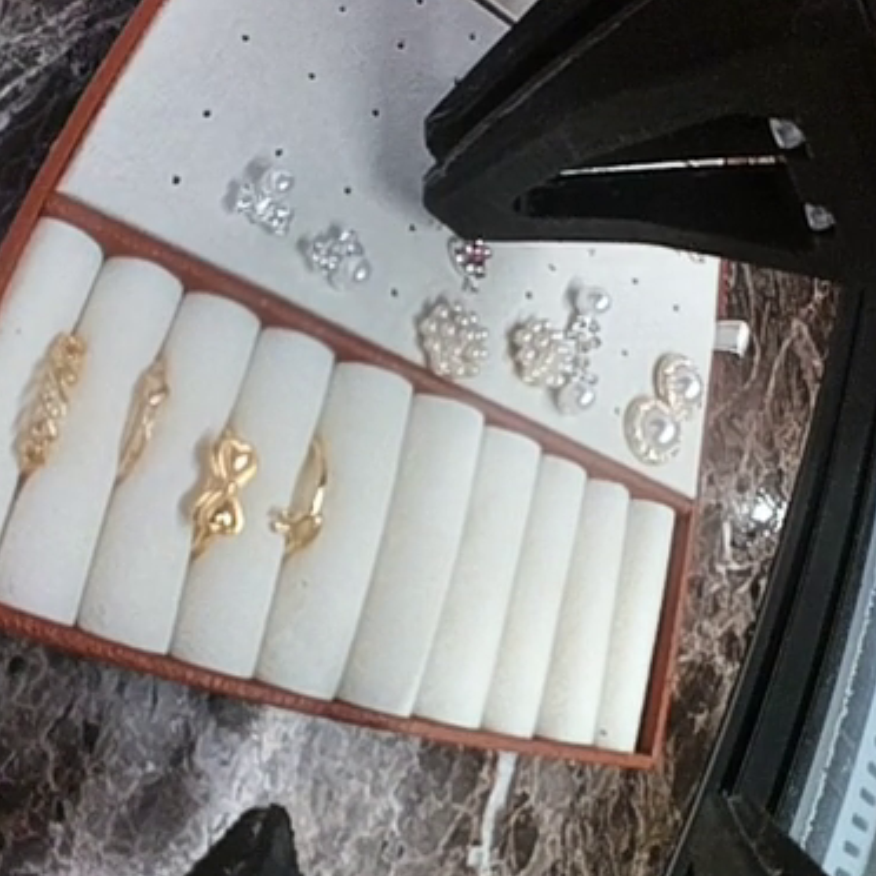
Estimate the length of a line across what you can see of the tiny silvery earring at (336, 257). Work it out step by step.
Physical size ≈ 1.0 cm
Edges: (324, 232), (349, 285)
Size in pixels = sqrt((349 - 324)^2 + (285 - 232)^2) = 59 px
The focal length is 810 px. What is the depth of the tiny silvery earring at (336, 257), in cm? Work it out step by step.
Distance from the camera = focal length * physical size / size in pixels = 810 * 1.0 / 59 = 13.7 cm
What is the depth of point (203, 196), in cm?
12.2
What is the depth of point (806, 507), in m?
0.261
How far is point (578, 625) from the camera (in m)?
0.159
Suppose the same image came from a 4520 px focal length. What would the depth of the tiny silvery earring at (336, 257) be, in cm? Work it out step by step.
Distance from the camera = focal length * physical size / size in pixels = 4520 * 1.0 / 59 = 76.6 cm
